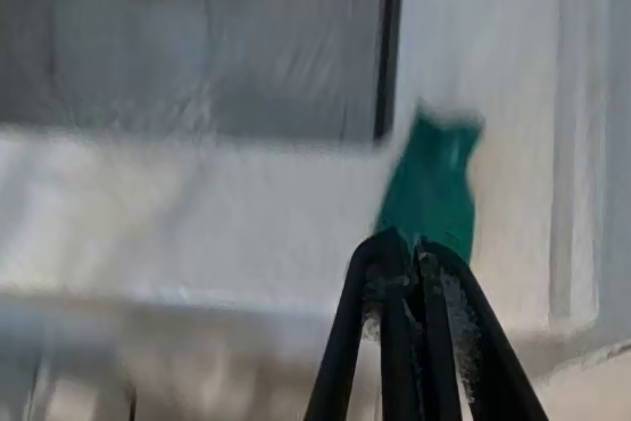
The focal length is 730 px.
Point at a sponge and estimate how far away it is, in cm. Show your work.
Location: (431, 183)
Edges: (391, 175), (471, 189)
Span in pixels = √((471 - 391)² + (189 - 175)²) = 81 px
Real span ≈ 5.3 cm
Depth = focal length × real span / span in pixels = 730 × 5.3 / 81 = 47.8 cm
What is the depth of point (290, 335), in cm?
47.3
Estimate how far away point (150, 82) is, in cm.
69.2
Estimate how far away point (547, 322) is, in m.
0.444
